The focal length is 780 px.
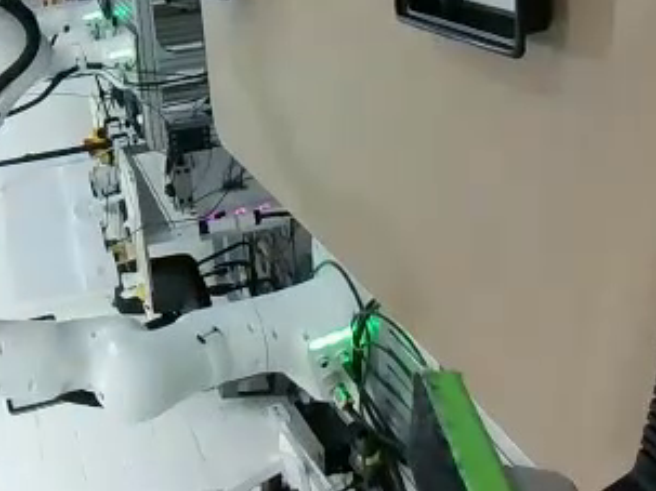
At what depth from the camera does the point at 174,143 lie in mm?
2801

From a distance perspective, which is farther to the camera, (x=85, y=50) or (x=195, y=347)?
(x=85, y=50)

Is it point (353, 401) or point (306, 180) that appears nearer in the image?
point (306, 180)

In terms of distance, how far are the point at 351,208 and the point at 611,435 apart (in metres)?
0.366

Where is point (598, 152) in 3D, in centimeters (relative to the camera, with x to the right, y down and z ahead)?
(14.3, -4.7, 39.5)

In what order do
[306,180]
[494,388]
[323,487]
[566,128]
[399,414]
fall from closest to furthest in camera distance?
[566,128], [494,388], [306,180], [399,414], [323,487]

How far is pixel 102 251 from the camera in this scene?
2.765 meters

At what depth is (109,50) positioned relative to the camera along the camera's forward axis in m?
2.602

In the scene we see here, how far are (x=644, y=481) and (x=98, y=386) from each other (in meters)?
0.796

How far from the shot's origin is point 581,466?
0.458 metres

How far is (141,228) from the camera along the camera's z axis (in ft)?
8.638

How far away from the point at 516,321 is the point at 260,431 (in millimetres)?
3285

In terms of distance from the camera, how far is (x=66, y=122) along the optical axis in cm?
346.3

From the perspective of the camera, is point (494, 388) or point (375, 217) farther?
point (375, 217)

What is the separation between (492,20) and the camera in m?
0.436

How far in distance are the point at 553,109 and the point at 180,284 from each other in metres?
3.106

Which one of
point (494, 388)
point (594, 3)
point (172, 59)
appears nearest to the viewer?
point (594, 3)

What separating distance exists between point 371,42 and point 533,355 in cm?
28.0

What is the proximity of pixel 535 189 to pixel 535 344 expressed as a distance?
0.335 ft

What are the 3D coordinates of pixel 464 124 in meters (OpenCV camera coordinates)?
(0.092, -0.080, 0.515)

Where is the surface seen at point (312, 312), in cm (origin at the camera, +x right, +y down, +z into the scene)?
(-2.1, 9.5, 111.4)

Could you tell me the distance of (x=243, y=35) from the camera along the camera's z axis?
3.010 ft

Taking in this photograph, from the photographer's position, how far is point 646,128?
0.357m
